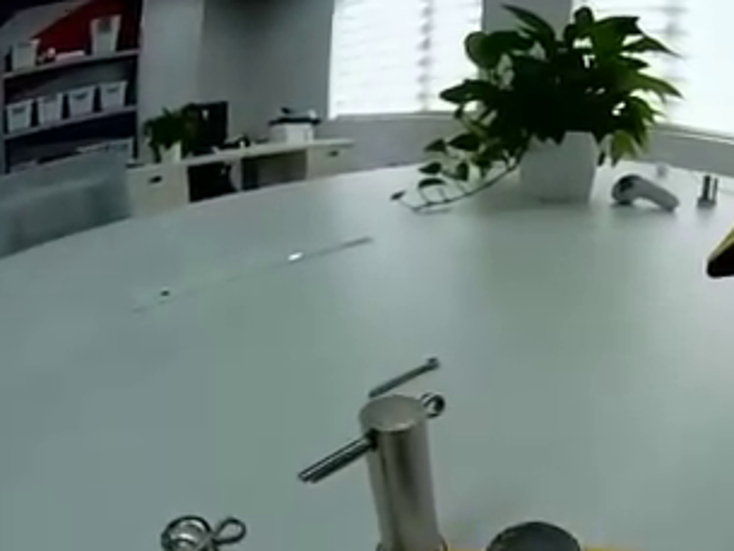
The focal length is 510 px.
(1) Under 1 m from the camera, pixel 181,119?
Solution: no
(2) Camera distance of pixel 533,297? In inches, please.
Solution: 16 in
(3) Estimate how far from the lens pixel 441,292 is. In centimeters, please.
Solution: 43 cm
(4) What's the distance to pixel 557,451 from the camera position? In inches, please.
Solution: 8 in
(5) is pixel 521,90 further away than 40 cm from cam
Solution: yes
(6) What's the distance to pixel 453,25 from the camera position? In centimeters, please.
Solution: 318 cm
